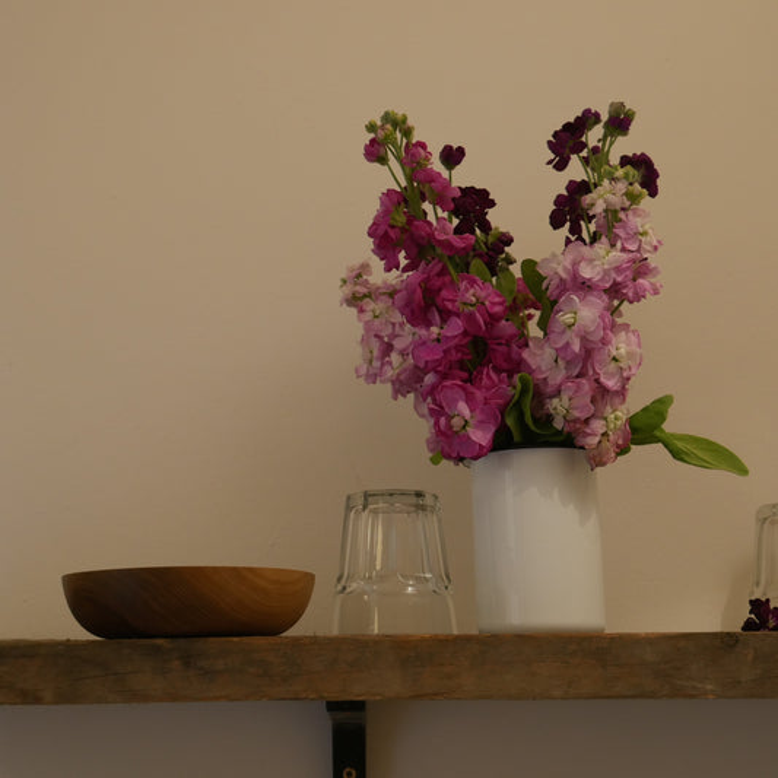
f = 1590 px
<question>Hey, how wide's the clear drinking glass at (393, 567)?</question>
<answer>~7.2 cm</answer>
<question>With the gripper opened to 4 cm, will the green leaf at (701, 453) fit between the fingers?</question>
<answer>yes</answer>
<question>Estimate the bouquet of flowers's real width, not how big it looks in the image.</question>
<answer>~21.9 cm</answer>
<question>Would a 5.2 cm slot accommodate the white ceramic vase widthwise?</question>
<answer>no</answer>
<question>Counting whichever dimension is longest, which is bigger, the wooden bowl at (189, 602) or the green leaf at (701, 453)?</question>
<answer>the wooden bowl</answer>
